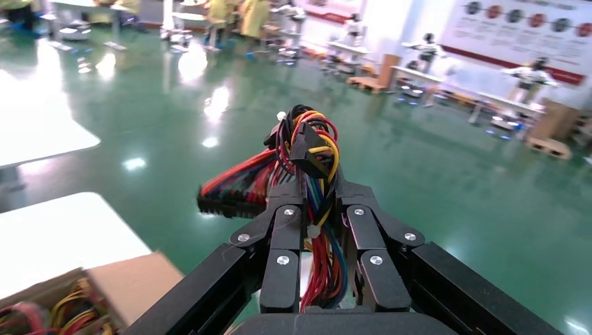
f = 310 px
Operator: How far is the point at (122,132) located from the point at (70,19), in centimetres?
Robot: 366.8
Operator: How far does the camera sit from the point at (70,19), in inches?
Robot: 188.4
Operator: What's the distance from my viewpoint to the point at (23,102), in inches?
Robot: 59.7
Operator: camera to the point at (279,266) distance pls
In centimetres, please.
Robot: 8.7
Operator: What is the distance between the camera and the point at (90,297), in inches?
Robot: 17.3
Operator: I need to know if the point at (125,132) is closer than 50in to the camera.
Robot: No.
